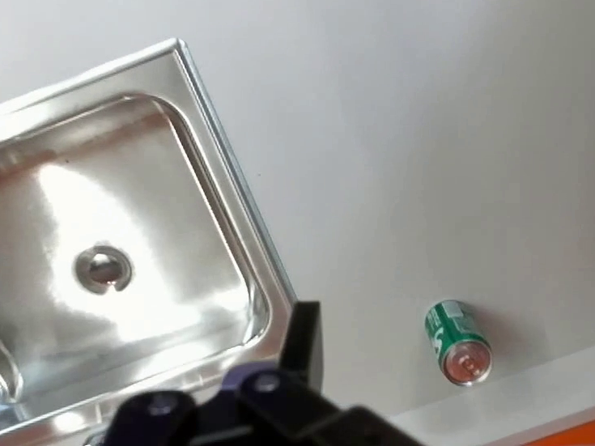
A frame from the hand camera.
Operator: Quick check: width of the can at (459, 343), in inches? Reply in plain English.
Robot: The real-world width of the can at (459, 343) is close to 2.0 inches.
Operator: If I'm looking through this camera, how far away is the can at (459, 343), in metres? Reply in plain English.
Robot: The z-distance from the camera to the can at (459, 343) is 0.607 metres.
